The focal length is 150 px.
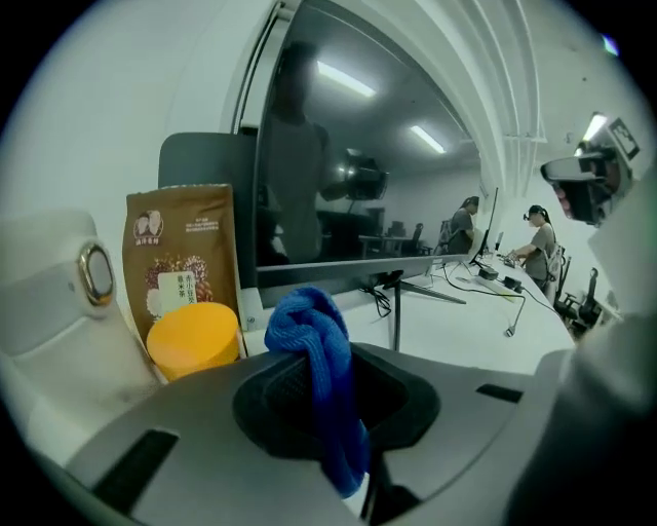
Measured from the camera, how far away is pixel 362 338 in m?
0.24

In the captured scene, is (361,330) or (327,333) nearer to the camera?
(327,333)

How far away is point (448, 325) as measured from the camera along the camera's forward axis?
27.3 centimetres

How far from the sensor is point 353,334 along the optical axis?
25.0 centimetres

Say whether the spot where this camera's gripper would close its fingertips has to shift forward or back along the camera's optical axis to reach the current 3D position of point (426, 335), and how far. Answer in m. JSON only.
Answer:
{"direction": "forward", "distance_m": 0.139}

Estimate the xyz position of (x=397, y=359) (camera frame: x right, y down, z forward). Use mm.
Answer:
(37, 52, 74)

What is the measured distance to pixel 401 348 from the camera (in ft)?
0.73

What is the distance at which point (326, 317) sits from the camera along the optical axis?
0.311 ft

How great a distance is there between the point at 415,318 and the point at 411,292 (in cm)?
10.4

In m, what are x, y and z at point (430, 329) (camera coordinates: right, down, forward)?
(0.199, 0.129, 0.263)

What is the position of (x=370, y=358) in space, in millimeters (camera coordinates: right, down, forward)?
(23, 53, 79)

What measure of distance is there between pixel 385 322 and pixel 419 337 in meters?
0.07

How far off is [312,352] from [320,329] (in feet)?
0.05

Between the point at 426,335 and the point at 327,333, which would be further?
the point at 426,335

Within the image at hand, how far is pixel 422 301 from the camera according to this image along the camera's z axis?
13.59 inches

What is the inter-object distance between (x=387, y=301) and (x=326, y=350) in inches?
11.35

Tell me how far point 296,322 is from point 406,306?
0.999 feet

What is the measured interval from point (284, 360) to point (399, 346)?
22.4 centimetres

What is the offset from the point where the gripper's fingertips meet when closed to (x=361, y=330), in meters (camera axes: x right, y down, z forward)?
(0.049, 0.064, 0.150)

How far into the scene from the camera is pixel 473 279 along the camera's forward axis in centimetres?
55.8

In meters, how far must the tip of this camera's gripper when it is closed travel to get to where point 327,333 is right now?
0.03

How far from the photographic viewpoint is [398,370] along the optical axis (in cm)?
6.3

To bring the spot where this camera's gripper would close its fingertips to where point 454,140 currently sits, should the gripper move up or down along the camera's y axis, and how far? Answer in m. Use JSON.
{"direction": "up", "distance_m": 0.325}

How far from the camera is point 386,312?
0.31 m
